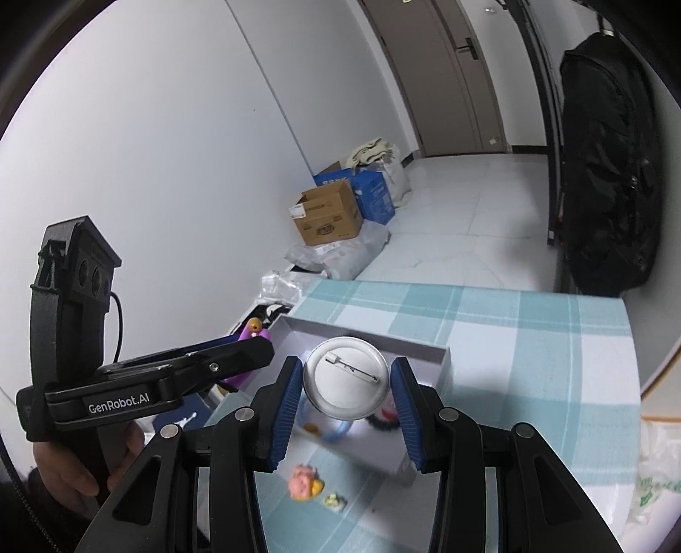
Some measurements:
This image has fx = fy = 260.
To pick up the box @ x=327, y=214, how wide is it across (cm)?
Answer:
approx. 28.9 cm
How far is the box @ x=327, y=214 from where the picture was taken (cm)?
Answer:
approx. 108.3 cm
